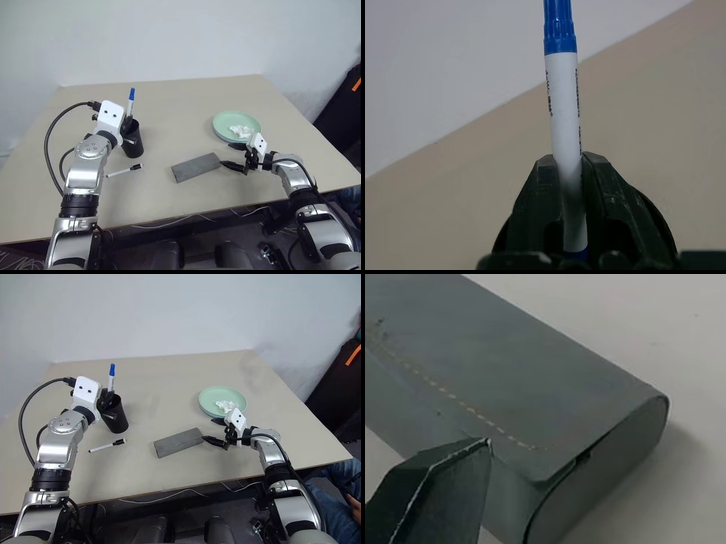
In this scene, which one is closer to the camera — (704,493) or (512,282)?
(704,493)

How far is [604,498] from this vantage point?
0.149 metres

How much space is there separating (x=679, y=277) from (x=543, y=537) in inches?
5.40

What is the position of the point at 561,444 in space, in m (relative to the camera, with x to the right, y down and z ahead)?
(0.004, 0.008, 0.124)

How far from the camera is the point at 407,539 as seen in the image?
0.230 feet

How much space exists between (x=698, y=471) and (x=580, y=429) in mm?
48

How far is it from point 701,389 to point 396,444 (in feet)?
0.316

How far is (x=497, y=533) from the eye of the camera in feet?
0.446

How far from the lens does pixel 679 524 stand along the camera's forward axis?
0.472ft

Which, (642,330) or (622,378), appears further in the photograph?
(642,330)

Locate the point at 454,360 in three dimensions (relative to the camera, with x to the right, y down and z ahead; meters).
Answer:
(-0.023, -0.013, 0.145)

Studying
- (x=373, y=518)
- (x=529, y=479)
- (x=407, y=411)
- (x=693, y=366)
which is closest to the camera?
(x=373, y=518)

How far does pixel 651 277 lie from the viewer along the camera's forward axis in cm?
22.2

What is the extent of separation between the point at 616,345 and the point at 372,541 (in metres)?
0.136

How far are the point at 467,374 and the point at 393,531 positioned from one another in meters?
0.074

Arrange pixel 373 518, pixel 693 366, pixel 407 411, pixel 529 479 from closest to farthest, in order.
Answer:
pixel 373 518 < pixel 529 479 < pixel 407 411 < pixel 693 366

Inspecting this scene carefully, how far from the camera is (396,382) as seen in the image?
5.50 inches

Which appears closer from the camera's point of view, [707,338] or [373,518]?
[373,518]

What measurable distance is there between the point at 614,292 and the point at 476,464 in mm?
130

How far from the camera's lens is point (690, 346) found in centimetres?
19.2

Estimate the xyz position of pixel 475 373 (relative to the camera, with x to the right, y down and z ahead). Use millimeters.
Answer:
(-17, -9, 141)

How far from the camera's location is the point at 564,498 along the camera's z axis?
0.128 m

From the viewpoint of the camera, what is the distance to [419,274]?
17.5 centimetres
